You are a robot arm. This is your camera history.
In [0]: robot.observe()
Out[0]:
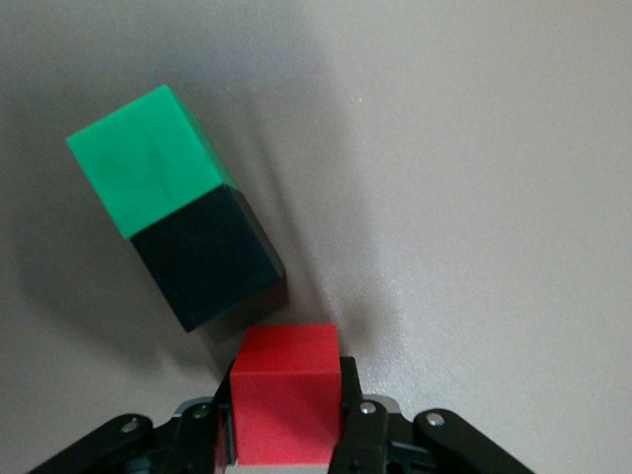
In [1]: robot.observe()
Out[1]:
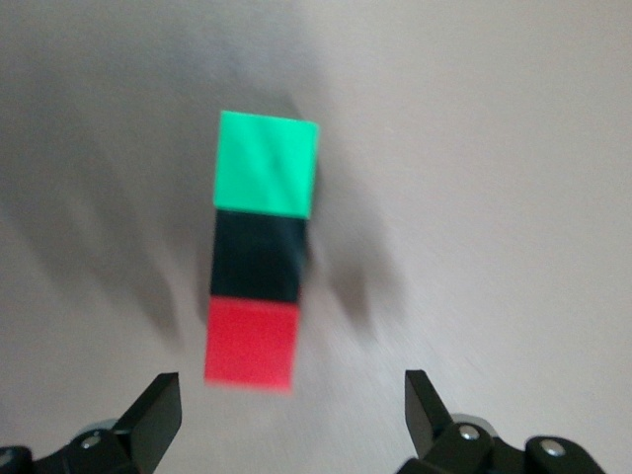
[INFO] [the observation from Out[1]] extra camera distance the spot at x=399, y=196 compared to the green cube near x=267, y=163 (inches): 1.7
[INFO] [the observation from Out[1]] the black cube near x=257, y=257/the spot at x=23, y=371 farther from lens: spot at x=23, y=371
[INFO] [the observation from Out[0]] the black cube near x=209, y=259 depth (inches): 4.7
